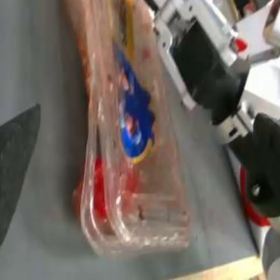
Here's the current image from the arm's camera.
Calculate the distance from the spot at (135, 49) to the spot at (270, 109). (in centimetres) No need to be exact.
roughly 11 cm

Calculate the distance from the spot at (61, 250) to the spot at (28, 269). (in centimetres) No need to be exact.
roughly 2 cm

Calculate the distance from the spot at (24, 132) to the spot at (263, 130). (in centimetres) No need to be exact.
roughly 10 cm

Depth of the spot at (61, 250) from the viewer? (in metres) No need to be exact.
Its depth is about 0.15 m.

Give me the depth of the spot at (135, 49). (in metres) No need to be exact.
0.23 m from the camera.

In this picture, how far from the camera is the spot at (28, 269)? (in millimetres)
Maybe 134 mm.

